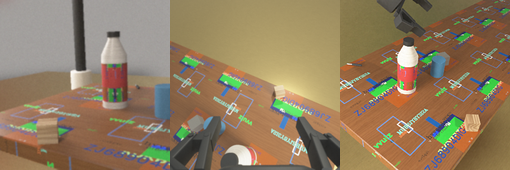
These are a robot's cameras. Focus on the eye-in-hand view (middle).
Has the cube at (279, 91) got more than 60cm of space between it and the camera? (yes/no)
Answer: no
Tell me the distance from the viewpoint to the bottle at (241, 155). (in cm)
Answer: About 23.8cm from the camera.
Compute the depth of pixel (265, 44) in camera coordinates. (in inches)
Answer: Roughly 60.8in from the viewpoint.
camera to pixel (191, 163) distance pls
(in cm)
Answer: Approximately 36.9cm.
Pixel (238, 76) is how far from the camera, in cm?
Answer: About 50.4cm from the camera.
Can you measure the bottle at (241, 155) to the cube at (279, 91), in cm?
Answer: Somewhere around 23.8cm.
